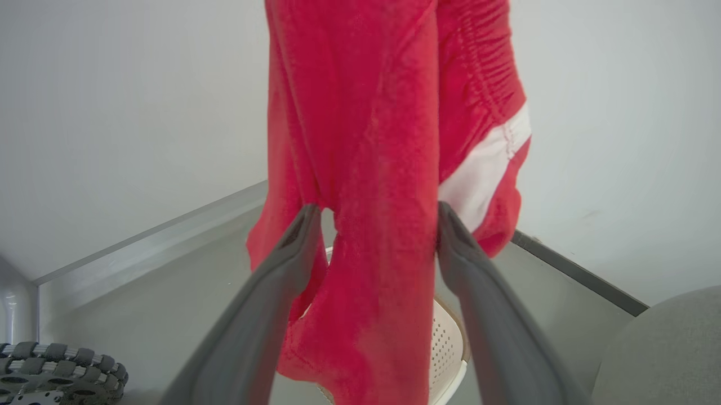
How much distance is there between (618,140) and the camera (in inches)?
19.35

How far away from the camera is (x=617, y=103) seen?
1.541 feet

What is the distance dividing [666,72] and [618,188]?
0.202m

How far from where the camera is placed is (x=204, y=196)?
2.374 feet

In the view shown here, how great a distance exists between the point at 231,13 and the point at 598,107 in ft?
2.377

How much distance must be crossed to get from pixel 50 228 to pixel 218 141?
0.363 meters

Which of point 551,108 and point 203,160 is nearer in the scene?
point 551,108

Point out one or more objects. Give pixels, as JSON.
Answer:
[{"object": "bright red fabric garment", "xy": [366, 168]}]

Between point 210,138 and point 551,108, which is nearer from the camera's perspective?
point 551,108

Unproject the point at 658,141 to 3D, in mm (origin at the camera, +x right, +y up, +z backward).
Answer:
(512, 140, -456)

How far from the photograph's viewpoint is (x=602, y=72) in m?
0.462

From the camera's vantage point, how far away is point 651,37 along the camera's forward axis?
40.4 centimetres

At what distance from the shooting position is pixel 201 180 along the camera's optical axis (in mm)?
701

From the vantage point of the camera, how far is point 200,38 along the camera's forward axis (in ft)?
1.763

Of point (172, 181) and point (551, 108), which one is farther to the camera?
point (172, 181)

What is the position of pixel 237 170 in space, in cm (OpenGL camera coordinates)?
(-33.3, 14.2, -74.8)

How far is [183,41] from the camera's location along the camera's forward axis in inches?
20.34

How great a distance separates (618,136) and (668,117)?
74 mm
